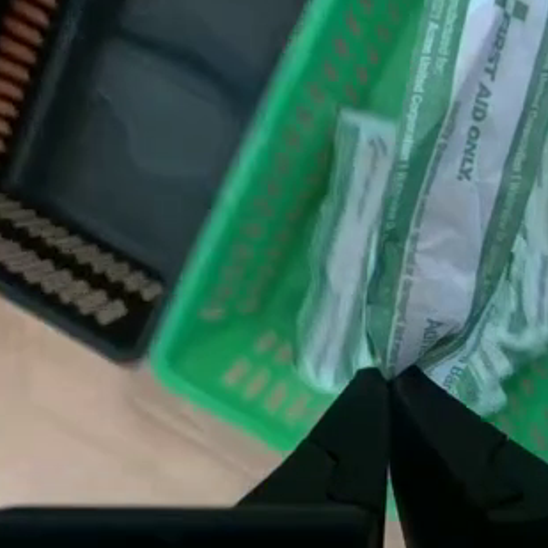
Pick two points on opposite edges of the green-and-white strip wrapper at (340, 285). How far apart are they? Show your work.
Real span ≈ 8.8 cm
Endpoints: (330, 390), (357, 113)
Span in pixels = √((357 - 330)² + (390 - 113)²) = 278 px
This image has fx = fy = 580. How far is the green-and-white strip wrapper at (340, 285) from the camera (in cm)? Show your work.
Distance = focal length × real span / span in pixels = 580 × 8.8 / 278 = 18.4 cm
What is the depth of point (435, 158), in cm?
10.0
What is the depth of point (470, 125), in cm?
10.0
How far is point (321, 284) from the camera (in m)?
0.18
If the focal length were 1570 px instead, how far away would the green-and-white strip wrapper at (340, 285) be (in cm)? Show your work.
Distance = focal length × real span / span in pixels = 1570 × 8.8 / 278 = 49.7 cm
